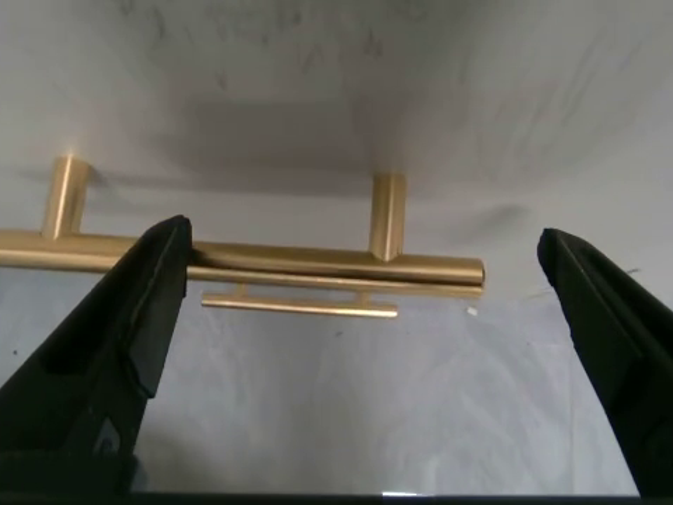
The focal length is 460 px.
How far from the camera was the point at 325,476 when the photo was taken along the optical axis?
525 mm

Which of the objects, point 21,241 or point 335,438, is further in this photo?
point 335,438

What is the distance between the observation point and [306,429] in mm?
532

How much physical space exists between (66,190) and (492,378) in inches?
19.91

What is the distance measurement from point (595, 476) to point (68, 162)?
602mm

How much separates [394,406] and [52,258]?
462 mm

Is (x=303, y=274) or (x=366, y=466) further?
(x=366, y=466)

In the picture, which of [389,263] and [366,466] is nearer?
[389,263]

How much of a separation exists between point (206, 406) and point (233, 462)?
0.070 m

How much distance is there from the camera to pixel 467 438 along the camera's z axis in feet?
1.731

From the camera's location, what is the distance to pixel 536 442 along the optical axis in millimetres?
526

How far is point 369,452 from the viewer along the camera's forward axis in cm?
52.7

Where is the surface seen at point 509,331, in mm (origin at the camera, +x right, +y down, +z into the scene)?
(205, 94, 546)

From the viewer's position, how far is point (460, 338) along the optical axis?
545 millimetres

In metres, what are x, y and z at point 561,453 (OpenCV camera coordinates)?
(0.257, 0.230, 0.524)

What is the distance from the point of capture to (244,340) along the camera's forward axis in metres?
0.549

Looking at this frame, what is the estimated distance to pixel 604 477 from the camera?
20.41 inches

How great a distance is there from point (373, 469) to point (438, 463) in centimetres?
7.4

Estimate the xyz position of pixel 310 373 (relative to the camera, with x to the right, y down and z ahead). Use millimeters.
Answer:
(-30, 142, 541)

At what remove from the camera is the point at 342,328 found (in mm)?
549

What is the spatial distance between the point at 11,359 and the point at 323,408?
0.379 m
